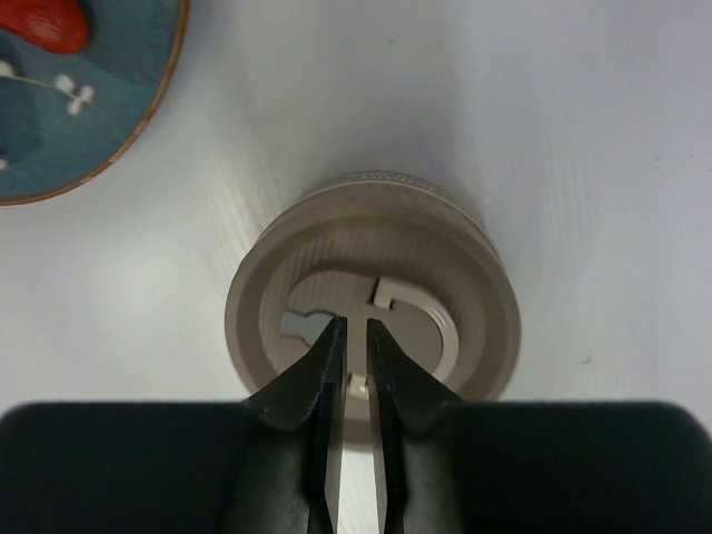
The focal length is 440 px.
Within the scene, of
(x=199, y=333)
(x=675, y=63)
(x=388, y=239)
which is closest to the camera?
(x=388, y=239)

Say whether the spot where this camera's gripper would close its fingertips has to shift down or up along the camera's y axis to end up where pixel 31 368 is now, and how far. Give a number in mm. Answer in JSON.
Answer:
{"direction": "down", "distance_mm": 41}

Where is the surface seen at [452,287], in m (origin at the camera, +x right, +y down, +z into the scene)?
(0.034, 0.006, 0.164)

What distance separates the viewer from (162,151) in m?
0.21

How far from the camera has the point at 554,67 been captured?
0.18 m

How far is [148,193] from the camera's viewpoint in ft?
0.72

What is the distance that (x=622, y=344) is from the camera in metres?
0.23

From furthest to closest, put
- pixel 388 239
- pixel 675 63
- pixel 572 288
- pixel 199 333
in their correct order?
1. pixel 199 333
2. pixel 572 288
3. pixel 675 63
4. pixel 388 239

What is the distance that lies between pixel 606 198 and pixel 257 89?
0.17 m

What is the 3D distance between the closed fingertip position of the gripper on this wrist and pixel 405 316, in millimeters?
24

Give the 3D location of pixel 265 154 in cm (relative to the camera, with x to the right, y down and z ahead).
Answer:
(-4.6, -5.6, 20.8)

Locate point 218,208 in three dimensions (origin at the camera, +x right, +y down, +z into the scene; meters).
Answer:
(-0.072, -0.032, 0.220)

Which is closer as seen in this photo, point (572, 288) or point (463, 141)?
point (463, 141)

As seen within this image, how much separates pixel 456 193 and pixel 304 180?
0.07 metres

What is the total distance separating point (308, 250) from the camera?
159 mm

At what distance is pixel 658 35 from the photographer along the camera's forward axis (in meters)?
0.18

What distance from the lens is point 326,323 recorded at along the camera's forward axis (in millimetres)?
167

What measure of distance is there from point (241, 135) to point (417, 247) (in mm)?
107

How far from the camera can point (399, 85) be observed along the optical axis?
192 millimetres

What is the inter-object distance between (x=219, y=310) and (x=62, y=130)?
0.11 meters

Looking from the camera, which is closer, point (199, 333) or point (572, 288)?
point (572, 288)

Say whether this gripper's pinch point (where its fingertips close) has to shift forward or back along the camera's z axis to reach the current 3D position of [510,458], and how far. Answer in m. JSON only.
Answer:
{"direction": "back", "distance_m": 0.115}

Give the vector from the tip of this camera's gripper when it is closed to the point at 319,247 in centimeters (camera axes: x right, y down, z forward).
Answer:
(-1.3, -2.8, 0.9)

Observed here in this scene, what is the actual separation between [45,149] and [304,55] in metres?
0.12

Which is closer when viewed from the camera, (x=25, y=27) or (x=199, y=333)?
(x=25, y=27)

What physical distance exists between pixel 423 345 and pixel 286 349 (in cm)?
5.4

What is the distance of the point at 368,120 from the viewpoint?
19.9 centimetres
